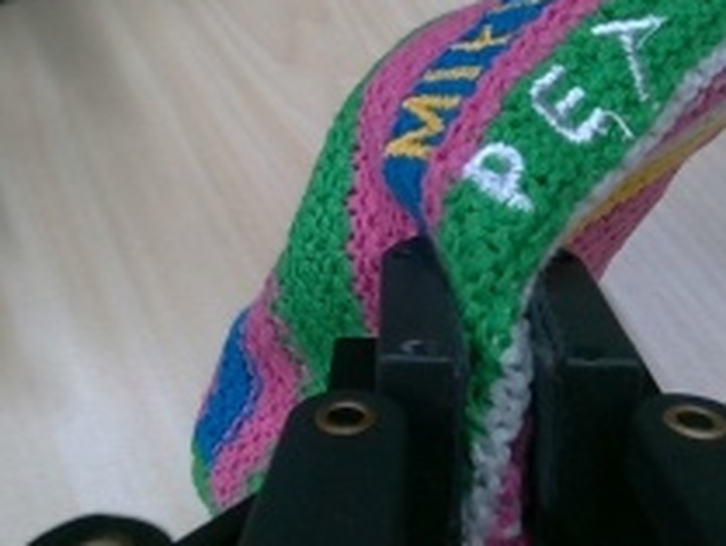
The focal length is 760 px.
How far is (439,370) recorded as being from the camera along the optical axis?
0.240ft

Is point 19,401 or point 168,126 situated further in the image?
point 168,126

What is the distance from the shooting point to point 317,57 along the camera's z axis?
0.286 meters

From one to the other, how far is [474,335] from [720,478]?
30 millimetres

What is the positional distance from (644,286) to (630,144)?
0.155m

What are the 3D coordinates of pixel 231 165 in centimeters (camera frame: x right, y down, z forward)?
(-4.7, -3.9, 27.4)

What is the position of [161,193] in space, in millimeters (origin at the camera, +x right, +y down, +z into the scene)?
(-72, -29, 275)

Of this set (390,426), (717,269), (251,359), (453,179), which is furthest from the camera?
(717,269)

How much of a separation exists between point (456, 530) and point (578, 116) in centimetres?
4.7

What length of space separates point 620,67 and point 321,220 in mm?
53

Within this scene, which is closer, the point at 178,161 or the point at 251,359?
the point at 251,359

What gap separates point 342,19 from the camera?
292 millimetres

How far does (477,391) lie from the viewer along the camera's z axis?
0.082 metres

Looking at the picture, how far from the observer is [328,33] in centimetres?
29.0

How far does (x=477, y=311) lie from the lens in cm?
8.3

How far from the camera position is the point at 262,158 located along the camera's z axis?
0.894 feet

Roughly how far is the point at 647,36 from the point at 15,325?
0.787 feet

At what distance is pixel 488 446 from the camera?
8.1 centimetres

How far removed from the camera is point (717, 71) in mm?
84

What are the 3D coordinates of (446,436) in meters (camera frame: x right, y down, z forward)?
(0.008, 0.016, 0.074)

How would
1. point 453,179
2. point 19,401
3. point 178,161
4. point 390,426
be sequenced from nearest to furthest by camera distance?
1. point 390,426
2. point 453,179
3. point 19,401
4. point 178,161

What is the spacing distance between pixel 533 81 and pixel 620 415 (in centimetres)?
3.9

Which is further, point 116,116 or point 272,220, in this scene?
point 116,116
